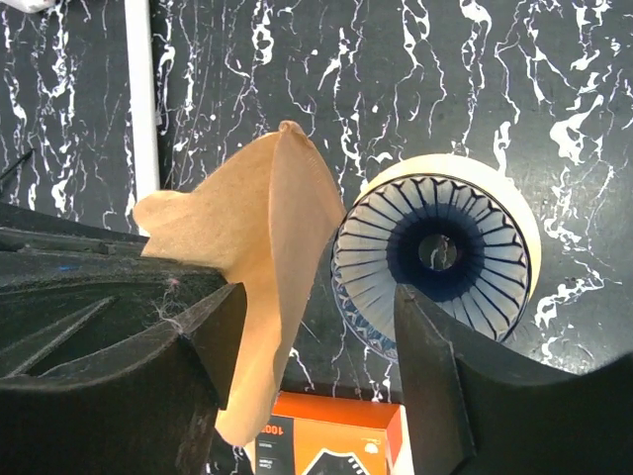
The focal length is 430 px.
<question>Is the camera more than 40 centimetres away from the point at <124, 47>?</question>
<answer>Yes.</answer>
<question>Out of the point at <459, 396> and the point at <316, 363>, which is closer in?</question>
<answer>The point at <459, 396>.</answer>
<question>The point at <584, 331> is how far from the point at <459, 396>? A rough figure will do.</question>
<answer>35 centimetres.</answer>
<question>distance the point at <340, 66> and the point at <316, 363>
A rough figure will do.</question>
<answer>30 centimetres.</answer>
